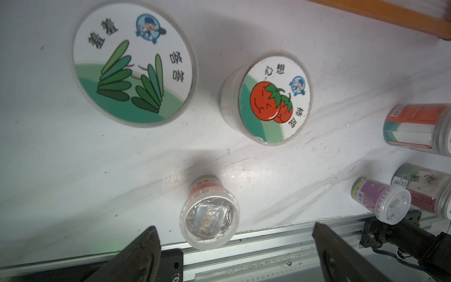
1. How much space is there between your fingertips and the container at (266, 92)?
Approximately 11.0 cm.
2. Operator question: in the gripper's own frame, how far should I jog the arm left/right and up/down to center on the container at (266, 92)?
Right: 3.1 cm, up: 6.0 cm.
